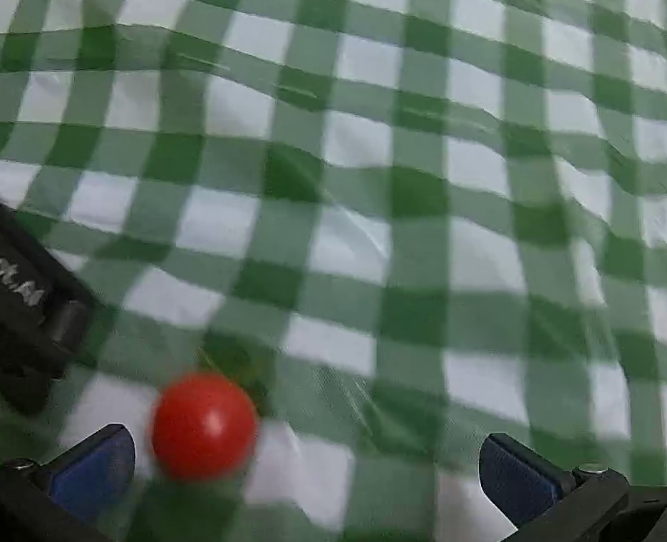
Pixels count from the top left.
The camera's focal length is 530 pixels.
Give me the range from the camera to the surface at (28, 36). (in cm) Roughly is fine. 27 centimetres
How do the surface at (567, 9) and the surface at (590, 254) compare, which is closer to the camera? The surface at (590, 254)
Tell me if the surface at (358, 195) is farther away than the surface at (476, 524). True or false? True
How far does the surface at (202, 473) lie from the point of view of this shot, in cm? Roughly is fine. 15 centimetres
